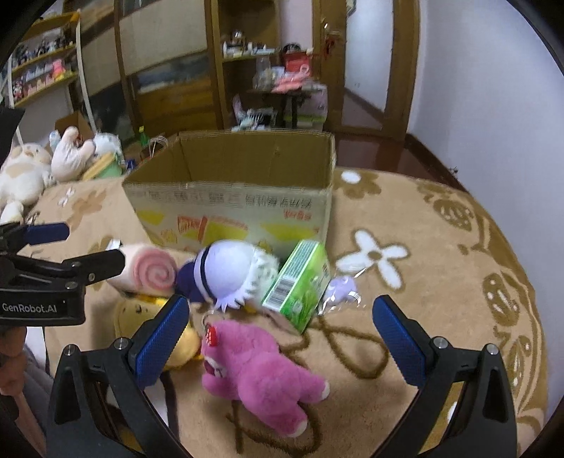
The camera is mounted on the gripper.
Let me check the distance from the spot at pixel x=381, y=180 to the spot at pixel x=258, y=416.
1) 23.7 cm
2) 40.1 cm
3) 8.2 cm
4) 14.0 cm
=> 2
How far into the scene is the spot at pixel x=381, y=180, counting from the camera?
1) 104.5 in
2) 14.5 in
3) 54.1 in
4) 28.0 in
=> 2
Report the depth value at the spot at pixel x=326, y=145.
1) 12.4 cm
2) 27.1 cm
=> 2
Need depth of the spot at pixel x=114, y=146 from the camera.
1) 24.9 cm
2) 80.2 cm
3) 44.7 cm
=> 2
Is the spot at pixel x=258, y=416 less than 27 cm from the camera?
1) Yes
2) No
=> 1
